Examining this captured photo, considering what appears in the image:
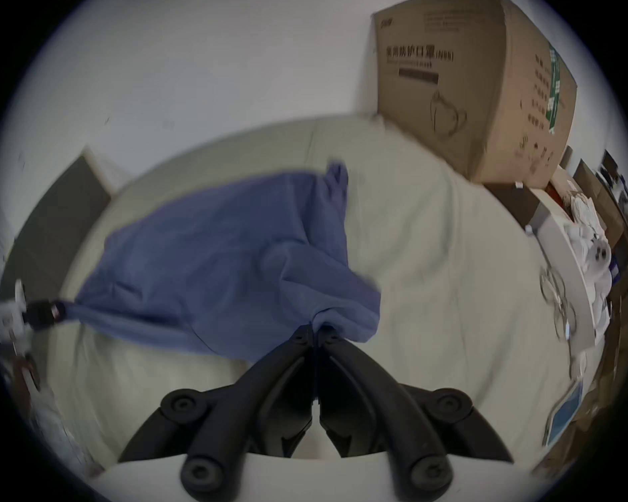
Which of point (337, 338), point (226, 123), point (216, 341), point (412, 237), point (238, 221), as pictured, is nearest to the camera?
point (337, 338)

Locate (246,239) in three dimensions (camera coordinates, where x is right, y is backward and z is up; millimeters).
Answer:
(-82, -221, 14)

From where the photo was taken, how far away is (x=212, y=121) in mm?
605

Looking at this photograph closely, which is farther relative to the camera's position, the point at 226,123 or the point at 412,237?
the point at 226,123

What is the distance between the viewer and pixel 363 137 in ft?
1.286

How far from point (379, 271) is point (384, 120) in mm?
534

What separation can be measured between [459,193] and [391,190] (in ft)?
0.416

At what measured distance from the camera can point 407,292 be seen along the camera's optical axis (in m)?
0.172

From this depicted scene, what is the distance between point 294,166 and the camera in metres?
0.332

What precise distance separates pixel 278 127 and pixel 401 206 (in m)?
0.478

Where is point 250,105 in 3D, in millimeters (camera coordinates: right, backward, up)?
(-256, -591, 586)

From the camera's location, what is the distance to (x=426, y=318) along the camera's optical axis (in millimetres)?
154

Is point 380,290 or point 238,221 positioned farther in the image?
point 238,221

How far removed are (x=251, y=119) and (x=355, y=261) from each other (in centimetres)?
77.2

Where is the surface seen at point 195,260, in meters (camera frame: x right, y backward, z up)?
(-0.151, -0.212, -0.013)

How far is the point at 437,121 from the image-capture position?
1.106 ft

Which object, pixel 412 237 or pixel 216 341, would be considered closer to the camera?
pixel 216 341

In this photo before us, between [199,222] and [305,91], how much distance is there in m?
0.702

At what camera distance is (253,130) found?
53.1 cm

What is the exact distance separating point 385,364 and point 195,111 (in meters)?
0.964

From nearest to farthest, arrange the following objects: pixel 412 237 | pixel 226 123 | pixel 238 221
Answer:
1. pixel 412 237
2. pixel 238 221
3. pixel 226 123

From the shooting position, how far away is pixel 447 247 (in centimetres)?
19.5

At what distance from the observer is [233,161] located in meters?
0.394
